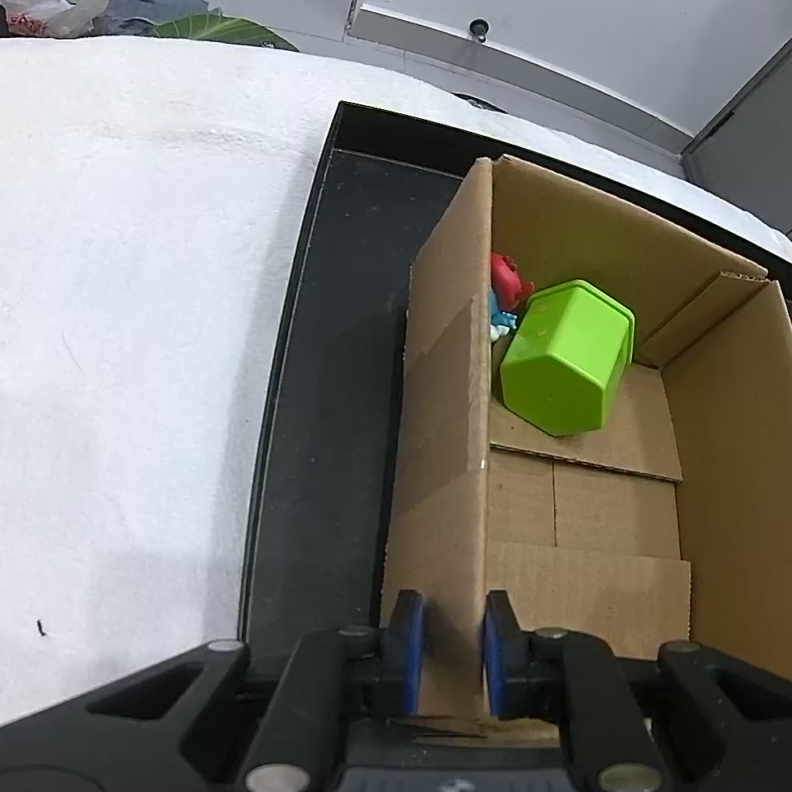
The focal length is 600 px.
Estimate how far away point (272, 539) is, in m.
0.225
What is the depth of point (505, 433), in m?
0.272
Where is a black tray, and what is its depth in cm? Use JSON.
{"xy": [317, 408], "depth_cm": 25.1}
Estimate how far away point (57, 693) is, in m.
0.173
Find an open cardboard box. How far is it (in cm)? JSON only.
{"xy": [746, 489], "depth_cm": 25.6}
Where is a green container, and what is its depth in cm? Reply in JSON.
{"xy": [564, 371], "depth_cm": 24.4}
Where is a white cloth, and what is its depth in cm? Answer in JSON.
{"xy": [18, 327], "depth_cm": 21.1}
